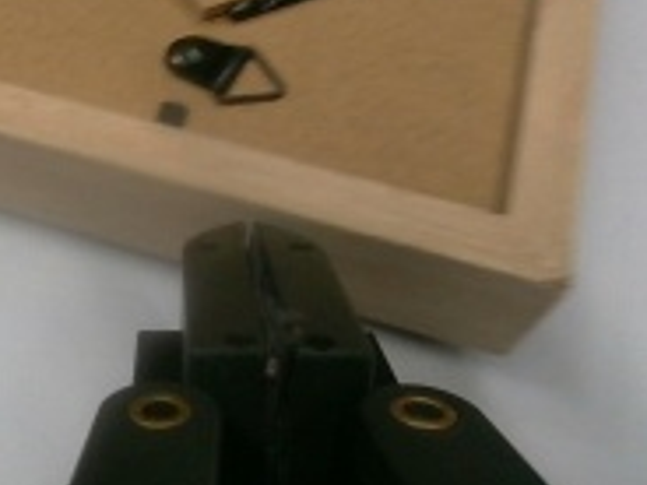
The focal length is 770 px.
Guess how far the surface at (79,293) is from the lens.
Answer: Around 12.5cm.
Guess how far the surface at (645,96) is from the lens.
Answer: Around 16.8cm.
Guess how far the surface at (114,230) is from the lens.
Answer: Around 12.3cm.
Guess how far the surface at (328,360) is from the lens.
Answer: Around 7.2cm.
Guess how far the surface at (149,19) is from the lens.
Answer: Around 11.7cm.
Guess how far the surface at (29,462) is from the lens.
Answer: Around 11.0cm.
